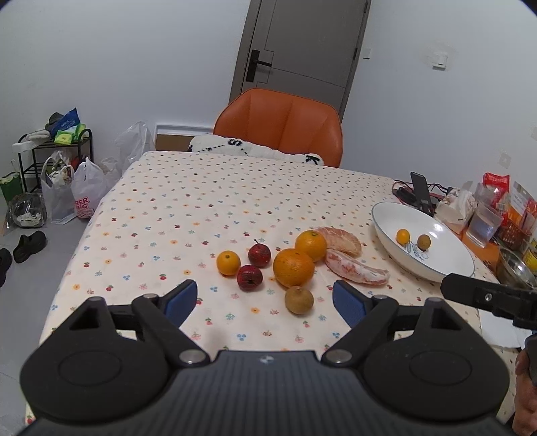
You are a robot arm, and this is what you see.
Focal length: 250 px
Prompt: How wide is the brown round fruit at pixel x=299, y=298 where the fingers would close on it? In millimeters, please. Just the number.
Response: 27

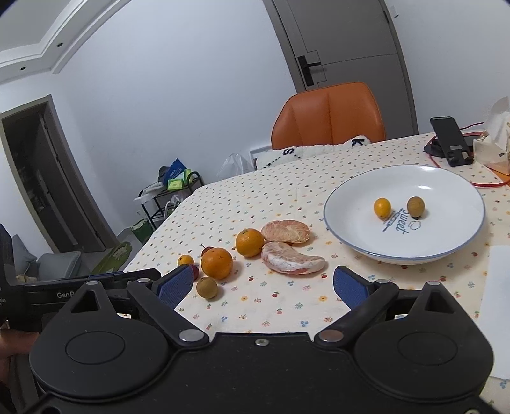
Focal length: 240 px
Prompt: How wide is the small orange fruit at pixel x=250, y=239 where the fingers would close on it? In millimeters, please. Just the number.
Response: 38

